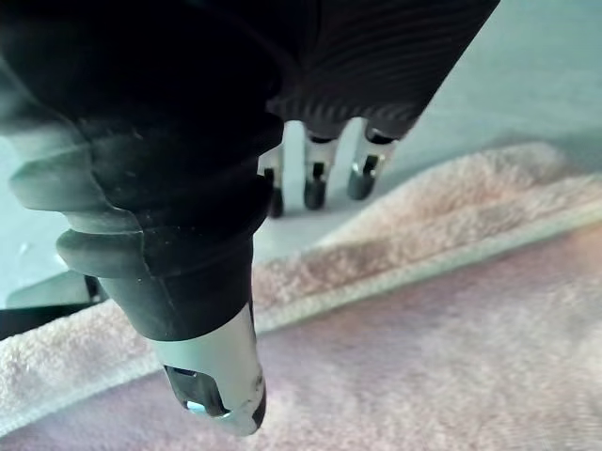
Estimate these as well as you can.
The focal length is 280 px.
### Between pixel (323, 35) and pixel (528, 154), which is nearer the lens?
pixel (323, 35)

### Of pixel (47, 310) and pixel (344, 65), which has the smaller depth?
pixel (344, 65)

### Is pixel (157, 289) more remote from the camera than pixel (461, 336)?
no

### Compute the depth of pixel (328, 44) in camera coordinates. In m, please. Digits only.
0.061

